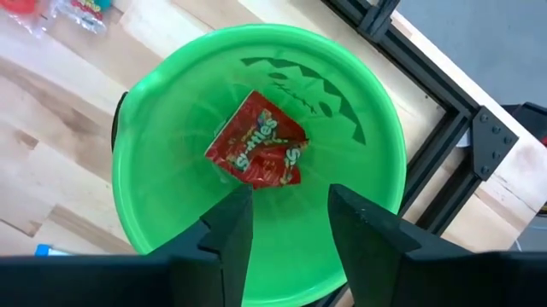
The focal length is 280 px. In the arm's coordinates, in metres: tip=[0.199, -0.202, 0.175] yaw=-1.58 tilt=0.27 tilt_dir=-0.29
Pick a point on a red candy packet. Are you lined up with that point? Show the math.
Red candy packet: pixel (257, 147)
Going straight down, the gripper lands at: (270, 155)
Offset right in the picture ≈ -0.012 m
Offset up in the picture ≈ 0.007 m
Picture right, in the arm's axes = (cos(yaw), sin(yaw)) = (cos(-1.58), sin(-1.58)) = (-0.009, -1.000)
Picture up, in the arm's axes = (-sin(yaw), cos(yaw)) = (1.000, -0.009)
Move = offset right * picture right + offset up * picture up = -0.012 * (-0.009, -1.000) + 0.007 * (1.000, -0.009) = (0.007, 0.012) m
Goal = tip + move = (0.199, -0.202) + (0.007, 0.012) = (0.206, -0.190) m
Distance to move = sqrt(0.007^2 + 0.012^2) = 0.014 m
Lined up (within 0.02 m)? 0.014 < 0.02, so yes
